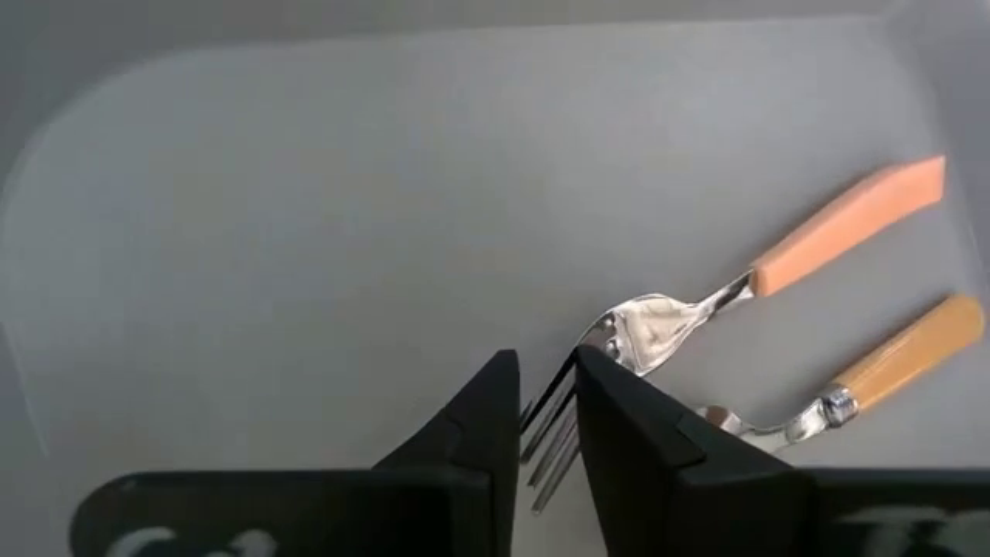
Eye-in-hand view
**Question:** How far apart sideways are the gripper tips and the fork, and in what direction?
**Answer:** right by 110 millimetres

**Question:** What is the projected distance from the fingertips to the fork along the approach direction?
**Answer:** 76 millimetres

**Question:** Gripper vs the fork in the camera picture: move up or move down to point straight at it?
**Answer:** up

